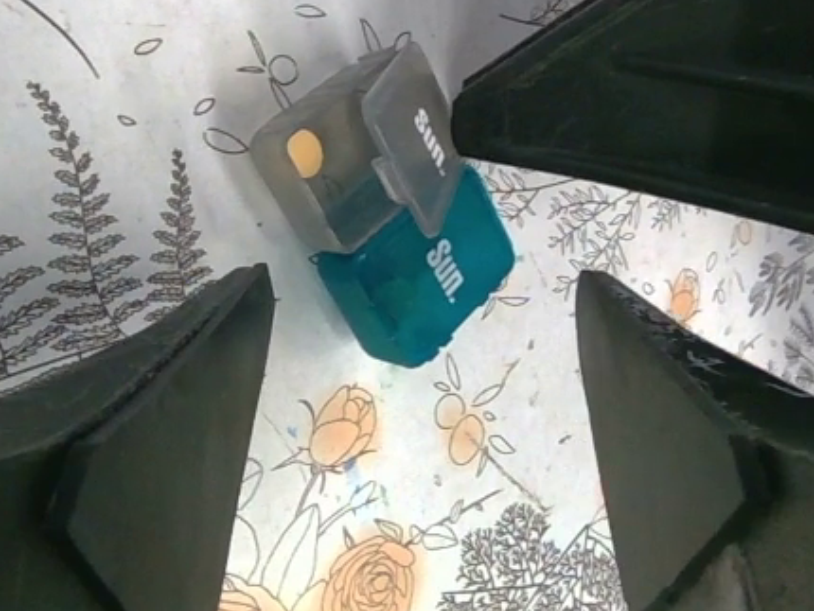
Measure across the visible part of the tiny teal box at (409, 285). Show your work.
Physical size ~ 4.0 cm
Edge pixels: (348, 322), (504, 229)
Apparent size = sqrt((504 - 348)**2 + (322 - 229)**2) = 182 px
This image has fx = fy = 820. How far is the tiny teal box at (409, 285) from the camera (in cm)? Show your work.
Depth = focal length * physical size / apparent size = 820 * 4.0 / 182 = 18.0 cm
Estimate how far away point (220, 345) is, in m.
0.12
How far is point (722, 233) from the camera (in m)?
0.29
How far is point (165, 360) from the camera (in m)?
0.10
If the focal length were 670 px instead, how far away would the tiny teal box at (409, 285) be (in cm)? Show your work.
Depth = focal length * physical size / apparent size = 670 * 4.0 / 182 = 14.7 cm
